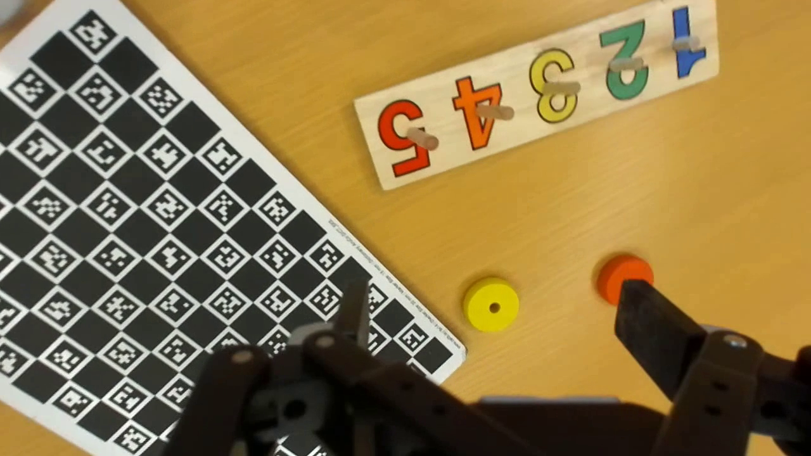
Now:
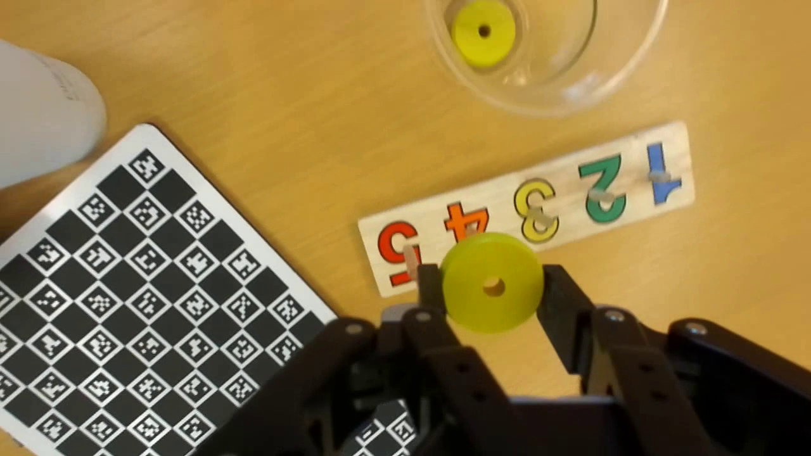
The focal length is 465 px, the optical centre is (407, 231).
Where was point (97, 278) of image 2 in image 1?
[42, 177]
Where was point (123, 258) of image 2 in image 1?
[72, 151]
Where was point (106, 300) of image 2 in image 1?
[55, 203]
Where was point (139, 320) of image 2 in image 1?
[99, 226]
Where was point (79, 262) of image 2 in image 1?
[17, 157]
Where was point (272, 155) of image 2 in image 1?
[248, 21]
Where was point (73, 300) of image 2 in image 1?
[14, 204]
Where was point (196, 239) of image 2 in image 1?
[162, 126]
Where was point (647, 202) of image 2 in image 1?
[670, 75]
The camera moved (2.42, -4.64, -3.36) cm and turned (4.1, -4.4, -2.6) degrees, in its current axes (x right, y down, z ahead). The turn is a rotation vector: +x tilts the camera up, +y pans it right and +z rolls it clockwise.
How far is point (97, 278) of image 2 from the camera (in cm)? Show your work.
Same point in image 1: (42, 177)
Lens distortion: small
Corrected for the turn = (42, 177) rotated by (-4.1, 4.4, 2.6) degrees = (101, 198)
Disparity in y = 198 - 278 = -80 px
Pixels from centre = 198 - 231 = -33 px
Depth = (focal length * move down - pixels from centre * move ahead) / disparity = (465 * (-4.64) - (-33) * (-3.36)) / (-80) = (-2157.6 - 110.88) / (-80) = -2268.48 / (-80) = 28.4 cm
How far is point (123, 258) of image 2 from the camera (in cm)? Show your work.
Same point in image 1: (72, 151)
Lens distortion: small
Corrected for the turn = (72, 151) rotated by (-4.1, 4.4, 2.6) degrees = (129, 175)
Disparity in y = 175 - 258 = -83 px
Pixels from centre = 175 - 231 = -56 px
Depth = (focal length * move down - pixels from centre * move ahead) / disparity = (465 * (-4.64) - (-56) * (-3.36)) / (-83) = (-2157.6 - 188.16) / (-83) = -2345.76 / (-83) = 28.3 cm
